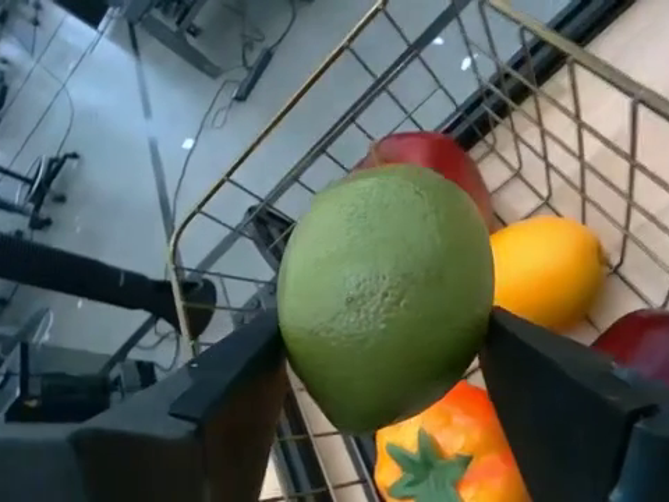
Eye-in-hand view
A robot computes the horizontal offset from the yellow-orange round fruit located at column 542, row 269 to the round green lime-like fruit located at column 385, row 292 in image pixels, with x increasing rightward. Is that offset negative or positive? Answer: negative
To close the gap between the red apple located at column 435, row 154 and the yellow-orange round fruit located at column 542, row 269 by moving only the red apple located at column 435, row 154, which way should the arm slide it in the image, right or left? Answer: right
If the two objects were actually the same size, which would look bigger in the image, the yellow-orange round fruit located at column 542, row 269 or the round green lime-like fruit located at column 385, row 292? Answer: the round green lime-like fruit
